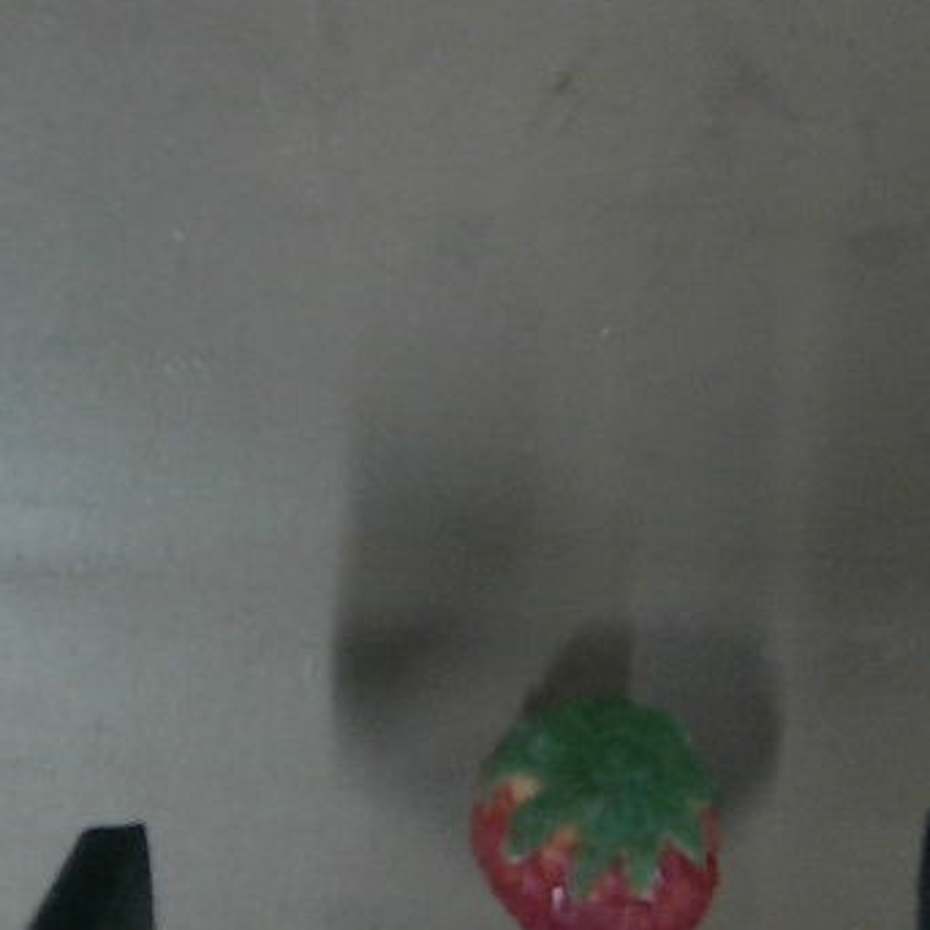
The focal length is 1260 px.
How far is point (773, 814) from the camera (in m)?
0.17
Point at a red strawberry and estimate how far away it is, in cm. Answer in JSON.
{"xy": [596, 830], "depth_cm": 14.8}
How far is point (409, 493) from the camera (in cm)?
16.8
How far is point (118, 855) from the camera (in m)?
0.14
